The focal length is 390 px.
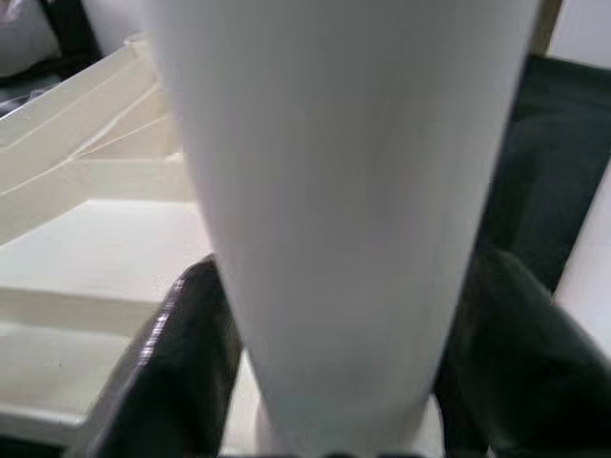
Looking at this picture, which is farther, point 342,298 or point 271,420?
point 271,420

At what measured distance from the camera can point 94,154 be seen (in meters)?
0.305

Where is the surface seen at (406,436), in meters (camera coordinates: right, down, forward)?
(0.019, 0.040, 0.072)

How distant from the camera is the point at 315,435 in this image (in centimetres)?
7.0

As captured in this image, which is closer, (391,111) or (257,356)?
(391,111)

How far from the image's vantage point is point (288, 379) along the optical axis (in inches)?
2.51

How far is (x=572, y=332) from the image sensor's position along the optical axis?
0.061 metres

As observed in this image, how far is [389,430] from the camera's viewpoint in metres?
0.069

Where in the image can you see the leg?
(335, 192)

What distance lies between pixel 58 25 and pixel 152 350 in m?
1.013

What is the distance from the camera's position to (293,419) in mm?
70

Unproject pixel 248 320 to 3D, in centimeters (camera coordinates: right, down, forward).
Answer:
(-0.9, 1.5, 6.2)

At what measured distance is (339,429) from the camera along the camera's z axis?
6.8cm

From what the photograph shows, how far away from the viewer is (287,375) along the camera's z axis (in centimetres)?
6.3

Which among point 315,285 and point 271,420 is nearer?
point 315,285
